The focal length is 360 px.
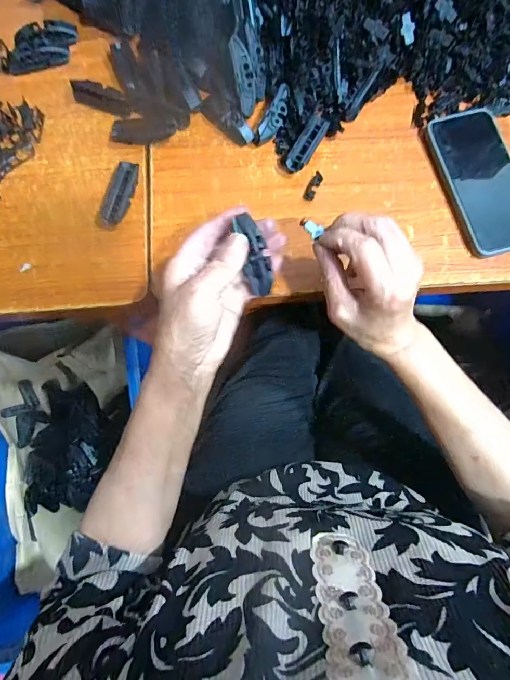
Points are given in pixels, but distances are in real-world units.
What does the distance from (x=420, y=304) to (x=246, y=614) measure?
3.205 feet

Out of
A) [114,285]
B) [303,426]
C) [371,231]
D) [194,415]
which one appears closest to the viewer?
[371,231]

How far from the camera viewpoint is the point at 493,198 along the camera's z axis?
0.378 meters

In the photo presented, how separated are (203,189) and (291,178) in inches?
3.84

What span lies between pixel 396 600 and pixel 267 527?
0.095 m

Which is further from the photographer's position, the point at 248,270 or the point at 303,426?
the point at 303,426

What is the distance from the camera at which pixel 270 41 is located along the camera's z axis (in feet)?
1.309

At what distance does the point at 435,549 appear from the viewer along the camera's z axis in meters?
0.243

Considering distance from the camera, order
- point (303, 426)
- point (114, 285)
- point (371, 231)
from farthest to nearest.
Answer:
1. point (303, 426)
2. point (114, 285)
3. point (371, 231)

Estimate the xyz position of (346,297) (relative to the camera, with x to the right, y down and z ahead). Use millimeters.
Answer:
(76, -35, 302)

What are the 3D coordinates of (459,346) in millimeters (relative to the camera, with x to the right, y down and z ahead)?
(554, 18, 981)

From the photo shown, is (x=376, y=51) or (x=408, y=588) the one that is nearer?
(x=408, y=588)

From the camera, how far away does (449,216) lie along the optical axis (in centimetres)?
39.0

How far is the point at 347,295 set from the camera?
0.988 ft

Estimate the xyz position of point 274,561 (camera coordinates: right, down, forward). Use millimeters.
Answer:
(13, 147, 241)

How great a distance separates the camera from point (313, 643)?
19.7 cm

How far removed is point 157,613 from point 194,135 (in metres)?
0.442

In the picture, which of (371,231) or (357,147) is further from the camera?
(357,147)

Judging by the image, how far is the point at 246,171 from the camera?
1.318 ft

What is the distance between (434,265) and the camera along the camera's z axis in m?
0.380

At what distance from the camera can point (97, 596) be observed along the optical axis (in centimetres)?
27.0

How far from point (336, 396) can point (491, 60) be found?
428 millimetres

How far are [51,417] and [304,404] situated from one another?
686 millimetres
